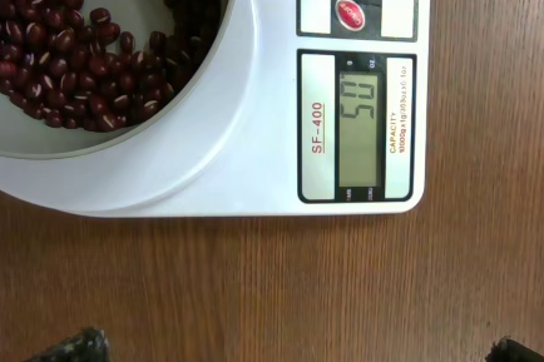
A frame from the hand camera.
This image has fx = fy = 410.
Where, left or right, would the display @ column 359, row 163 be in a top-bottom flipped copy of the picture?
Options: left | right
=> right
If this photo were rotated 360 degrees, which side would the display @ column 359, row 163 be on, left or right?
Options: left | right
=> right
